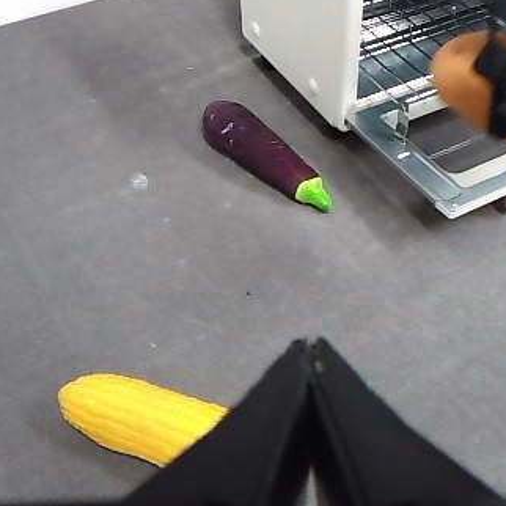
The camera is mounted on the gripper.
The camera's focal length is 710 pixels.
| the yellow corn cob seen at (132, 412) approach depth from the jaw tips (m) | 0.274 |
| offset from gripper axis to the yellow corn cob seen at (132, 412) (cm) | 11.2 left and 20.1 down |
